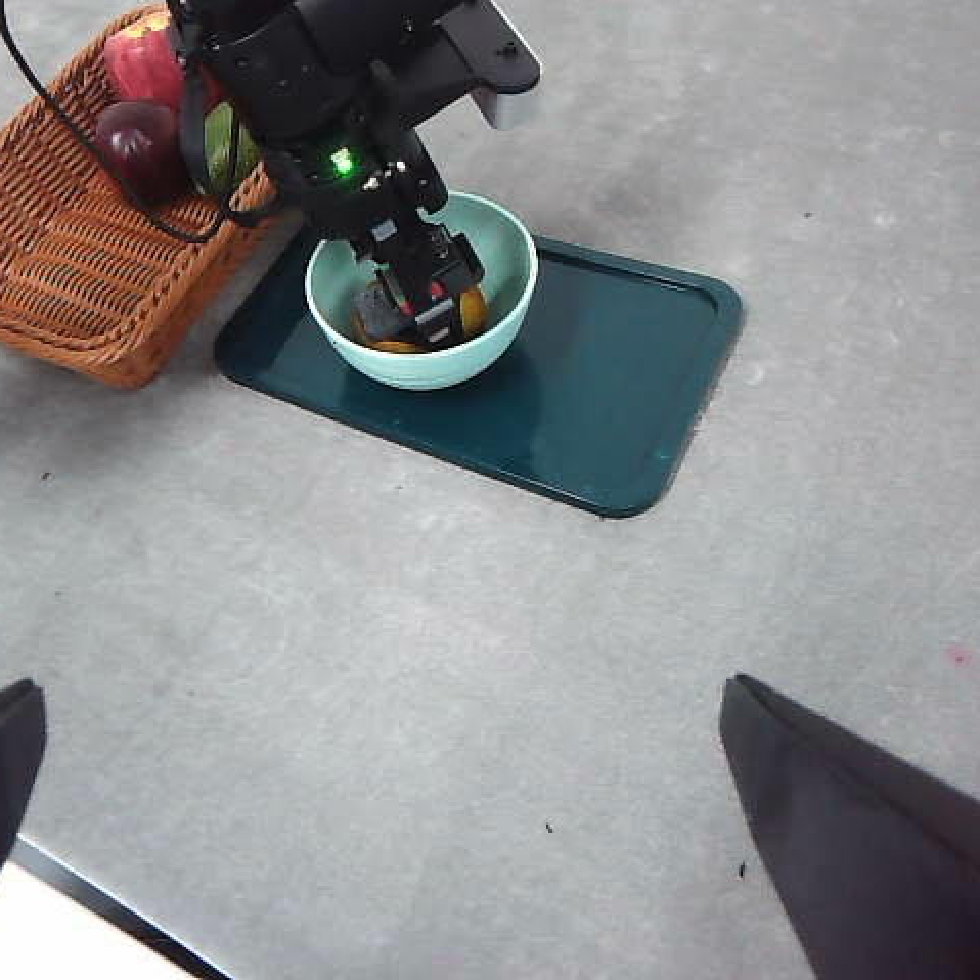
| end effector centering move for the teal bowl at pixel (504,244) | right: 6.4 cm, up: 1.5 cm |
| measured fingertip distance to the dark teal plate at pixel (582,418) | 37.6 cm |
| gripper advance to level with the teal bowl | 39.7 cm |
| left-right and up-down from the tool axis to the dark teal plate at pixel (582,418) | right: 10.3 cm, down: 6.8 cm |
